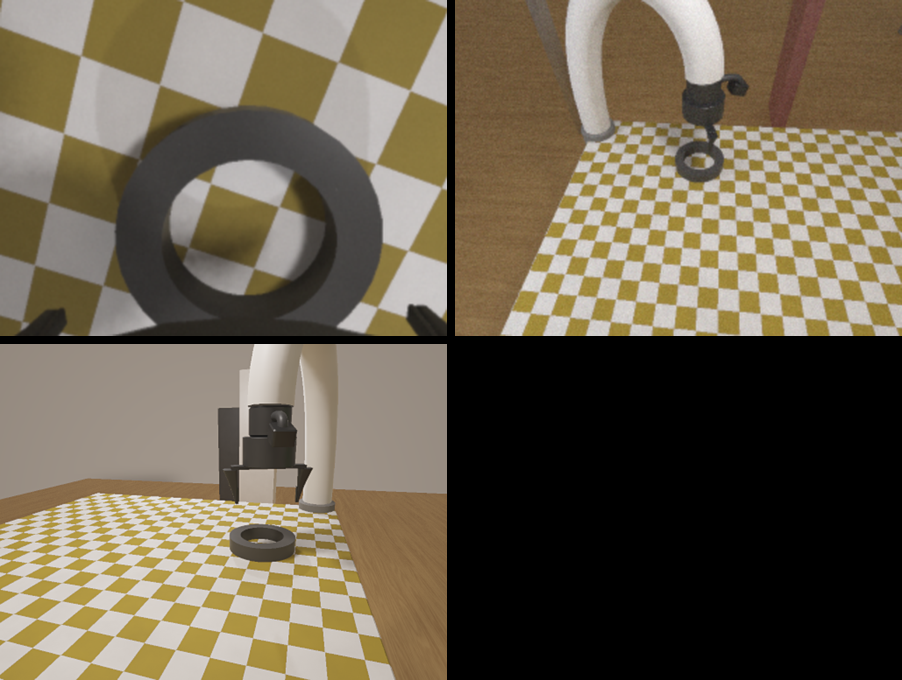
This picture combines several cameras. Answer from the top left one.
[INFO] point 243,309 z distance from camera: 19.0 cm.
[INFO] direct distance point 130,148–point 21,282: 9.2 cm.
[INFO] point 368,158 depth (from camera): 18.5 cm.
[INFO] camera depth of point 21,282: 20.4 cm.
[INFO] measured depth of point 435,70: 17.6 cm.
